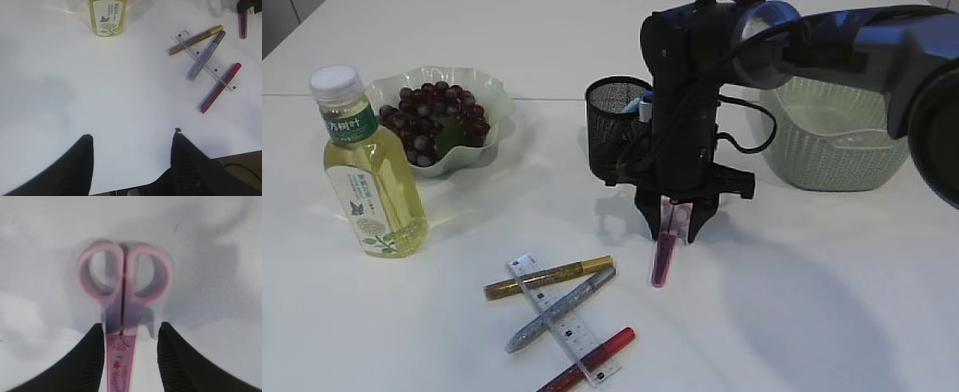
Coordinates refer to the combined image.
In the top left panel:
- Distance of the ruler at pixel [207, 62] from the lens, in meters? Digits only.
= 0.44
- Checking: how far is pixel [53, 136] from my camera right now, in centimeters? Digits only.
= 39
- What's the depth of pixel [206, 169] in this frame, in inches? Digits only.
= 3
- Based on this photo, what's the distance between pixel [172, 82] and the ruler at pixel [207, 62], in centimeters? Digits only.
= 9
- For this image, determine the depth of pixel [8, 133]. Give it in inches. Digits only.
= 15
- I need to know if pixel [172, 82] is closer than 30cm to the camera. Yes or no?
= No
